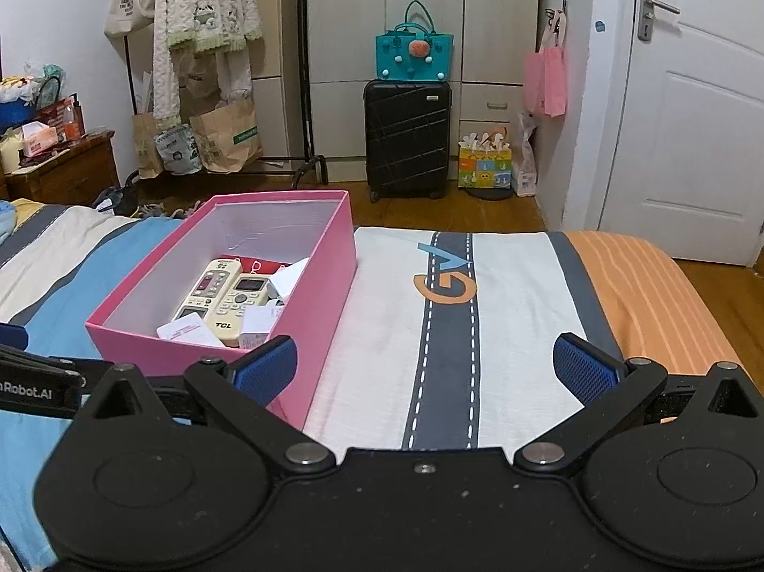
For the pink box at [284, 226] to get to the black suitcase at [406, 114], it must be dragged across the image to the right.
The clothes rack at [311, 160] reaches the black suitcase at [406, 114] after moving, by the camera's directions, 17.1 inches to the right, 6.3 inches up and 4.9 inches back.
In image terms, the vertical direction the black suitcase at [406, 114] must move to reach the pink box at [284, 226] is down.
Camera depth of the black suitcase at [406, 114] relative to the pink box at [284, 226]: farther.
